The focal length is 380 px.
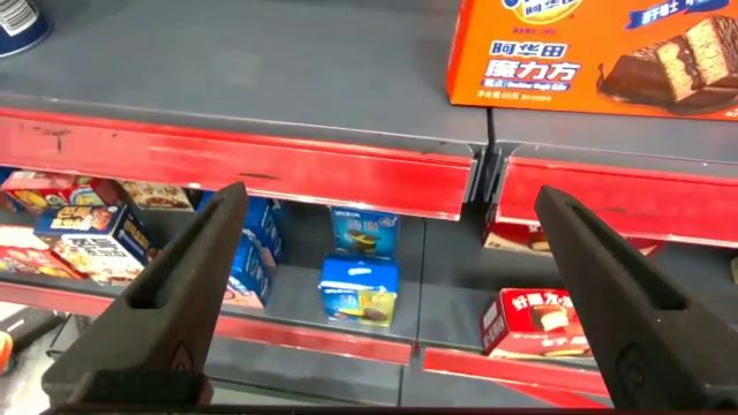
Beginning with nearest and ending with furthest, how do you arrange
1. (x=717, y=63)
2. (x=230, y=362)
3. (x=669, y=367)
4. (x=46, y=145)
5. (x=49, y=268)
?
(x=669, y=367) < (x=717, y=63) < (x=46, y=145) < (x=49, y=268) < (x=230, y=362)

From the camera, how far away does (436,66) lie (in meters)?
0.262

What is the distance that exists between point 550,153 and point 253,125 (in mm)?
179

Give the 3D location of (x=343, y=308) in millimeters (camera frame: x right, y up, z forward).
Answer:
(-35, -148, 547)

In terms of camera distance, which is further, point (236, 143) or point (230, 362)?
point (230, 362)

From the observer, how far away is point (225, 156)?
236 mm

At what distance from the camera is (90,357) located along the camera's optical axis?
0.066 meters

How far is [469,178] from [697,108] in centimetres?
14.2

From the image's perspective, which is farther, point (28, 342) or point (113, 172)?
point (28, 342)

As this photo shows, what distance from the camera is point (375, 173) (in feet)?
0.758

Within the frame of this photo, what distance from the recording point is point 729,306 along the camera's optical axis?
0.588 metres

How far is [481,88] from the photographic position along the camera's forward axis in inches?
8.90

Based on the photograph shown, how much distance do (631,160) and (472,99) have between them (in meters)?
0.097

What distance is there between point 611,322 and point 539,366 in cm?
56.6

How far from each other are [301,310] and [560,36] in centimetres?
51.4

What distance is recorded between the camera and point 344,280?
0.492 meters

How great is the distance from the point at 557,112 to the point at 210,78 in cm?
22.8

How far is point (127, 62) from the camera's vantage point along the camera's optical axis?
26.6 centimetres

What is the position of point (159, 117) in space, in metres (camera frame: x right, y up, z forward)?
(-0.131, 0.056, 0.237)

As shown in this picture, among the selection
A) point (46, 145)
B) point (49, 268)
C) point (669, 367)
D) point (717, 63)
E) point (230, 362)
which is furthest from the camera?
point (230, 362)

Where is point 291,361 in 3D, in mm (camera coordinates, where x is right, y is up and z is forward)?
(-174, -356, 861)

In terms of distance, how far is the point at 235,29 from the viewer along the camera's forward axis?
28.8cm

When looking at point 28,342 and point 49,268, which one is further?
point 28,342
